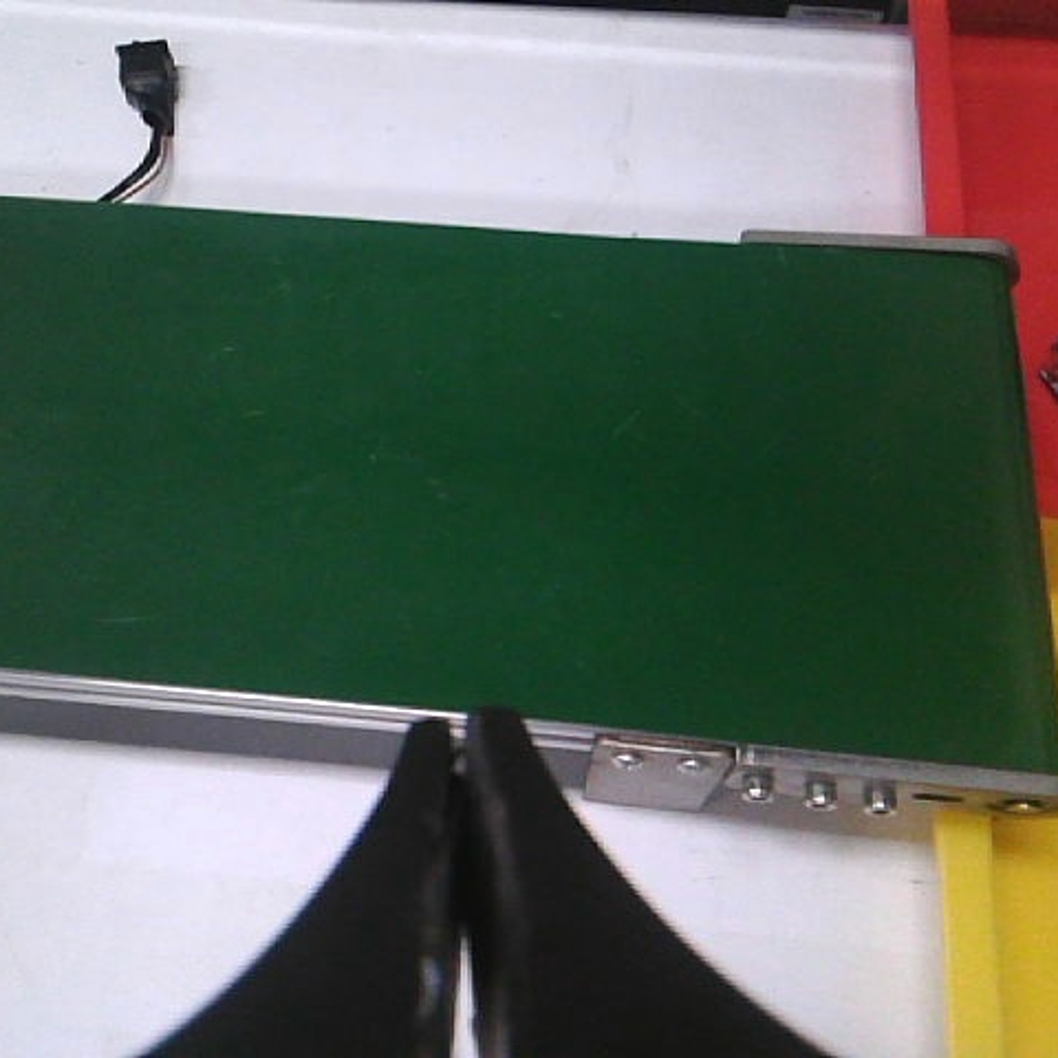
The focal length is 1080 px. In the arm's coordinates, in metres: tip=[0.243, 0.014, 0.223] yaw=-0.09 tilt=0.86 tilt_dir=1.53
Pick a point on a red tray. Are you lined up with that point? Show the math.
Red tray: pixel (1048, 100)
Spot straight below the gripper: (526, 953)
Gap right in the image ~ 0.215 m
Gap up in the image ~ 0.311 m
Image right, in the arm's axes = (cos(yaw), sin(yaw)) = (cos(-0.09), sin(-0.09)) = (0.996, -0.090)
Image up, in the arm's axes = (-sin(yaw), cos(yaw)) = (0.090, 0.996)
Move = gap right * image right + gap up * image up = 0.215 * (0.996, -0.090) + 0.311 * (0.090, 0.996) = (0.242, 0.290) m
Goal = tip + move = (0.243, 0.014) + (0.242, 0.290) = (0.485, 0.304) m
Length of the move = sqrt(0.242**2 + 0.290**2) = 0.378 m
Lined up (within 0.02 m)? 0.378 >= 0.02, so no
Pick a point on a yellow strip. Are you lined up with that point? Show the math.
Yellow strip: pixel (959, 832)
Spot straight below the gripper: (526, 953)
Gap right in the image ~ 0.113 m
Gap up in the image ~ 0.031 m
Image right, in the arm's axes = (cos(yaw), sin(yaw)) = (cos(-0.09), sin(-0.09)) = (0.996, -0.090)
Image up, in the arm's axes = (-sin(yaw), cos(yaw)) = (0.090, 0.996)
Move = gap right * image right + gap up * image up = 0.113 * (0.996, -0.090) + 0.031 * (0.090, 0.996) = (0.115, 0.021) m
Goal = tip + move = (0.243, 0.014) + (0.115, 0.021) = (0.358, 0.035) m
Length of the move = sqrt(0.115**2 + 0.021**2) = 0.117 m
Lined up (within 0.02 m)? 0.117 >= 0.02, so no
